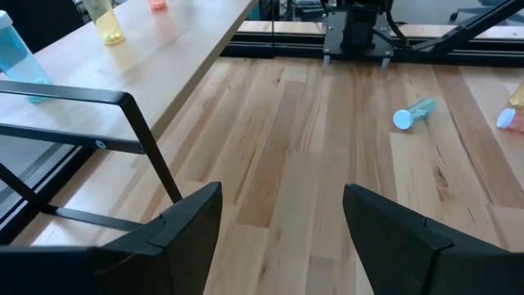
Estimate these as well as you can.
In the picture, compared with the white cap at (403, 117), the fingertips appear lower.
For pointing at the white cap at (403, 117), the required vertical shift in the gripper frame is down.
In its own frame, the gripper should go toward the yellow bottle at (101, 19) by 17.6 centimeters to the left and 8.9 centimeters up.
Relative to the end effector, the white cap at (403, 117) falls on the right.
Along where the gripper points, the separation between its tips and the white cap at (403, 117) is 25.5 centimeters.
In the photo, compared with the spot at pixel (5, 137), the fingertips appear lower.
